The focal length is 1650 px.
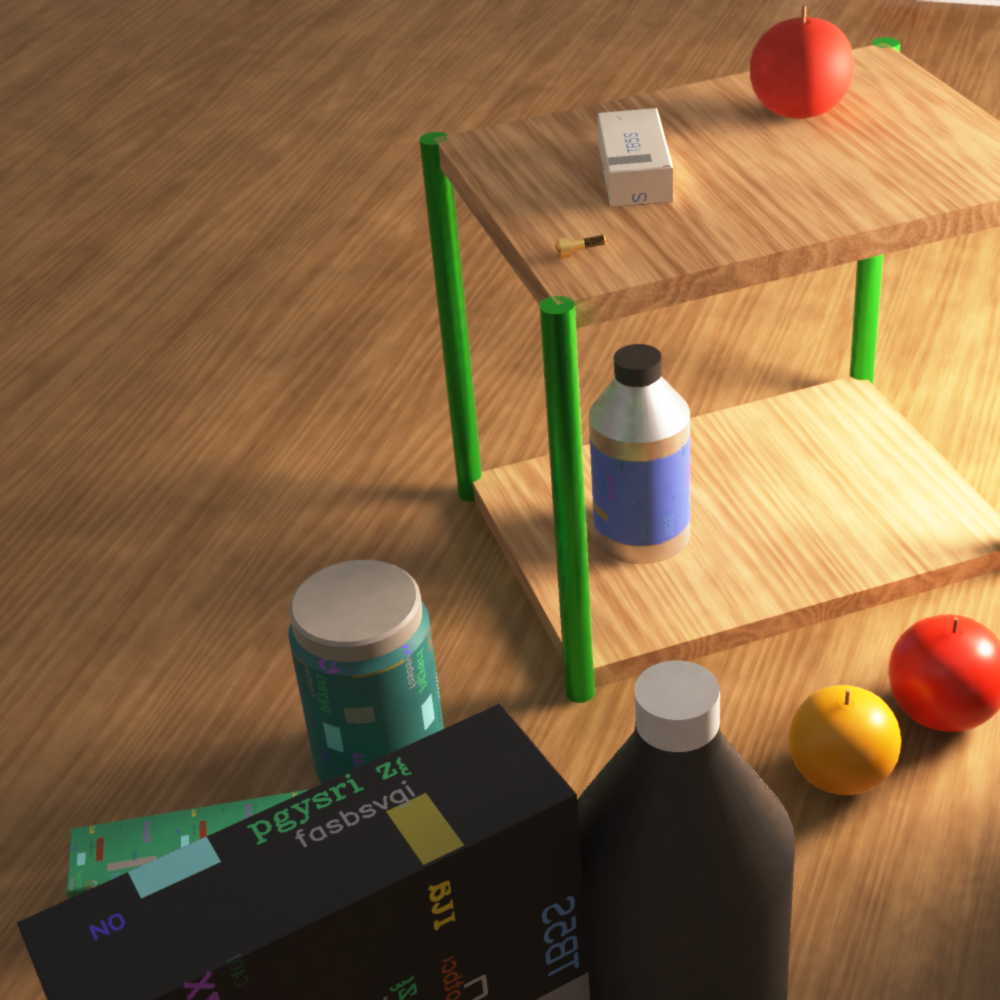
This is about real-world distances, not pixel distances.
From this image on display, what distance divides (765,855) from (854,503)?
56.2 centimetres

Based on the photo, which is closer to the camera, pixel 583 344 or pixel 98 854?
pixel 98 854

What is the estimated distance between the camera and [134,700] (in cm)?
105.1

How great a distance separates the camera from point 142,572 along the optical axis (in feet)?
3.785

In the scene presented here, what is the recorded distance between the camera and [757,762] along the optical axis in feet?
3.182

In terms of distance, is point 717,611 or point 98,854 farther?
point 717,611

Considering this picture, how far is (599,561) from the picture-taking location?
1100mm

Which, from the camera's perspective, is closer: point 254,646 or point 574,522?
point 574,522

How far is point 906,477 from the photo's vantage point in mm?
1149

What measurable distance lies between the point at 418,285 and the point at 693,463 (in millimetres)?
375

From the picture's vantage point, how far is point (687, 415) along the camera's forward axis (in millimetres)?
1052

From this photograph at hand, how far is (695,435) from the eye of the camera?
1.207 m

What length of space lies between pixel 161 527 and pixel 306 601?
1.022 ft

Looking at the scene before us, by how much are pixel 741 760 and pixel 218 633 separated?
561 mm

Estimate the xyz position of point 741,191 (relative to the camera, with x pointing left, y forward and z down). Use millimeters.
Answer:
(-138, 943, -177)

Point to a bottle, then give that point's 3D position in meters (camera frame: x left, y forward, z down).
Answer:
[640,461], at (-0.089, 1.044, -0.024)

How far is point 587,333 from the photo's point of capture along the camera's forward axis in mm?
1361

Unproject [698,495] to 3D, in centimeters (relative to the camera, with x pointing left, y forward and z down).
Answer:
(-13.8, 115.0, -0.3)
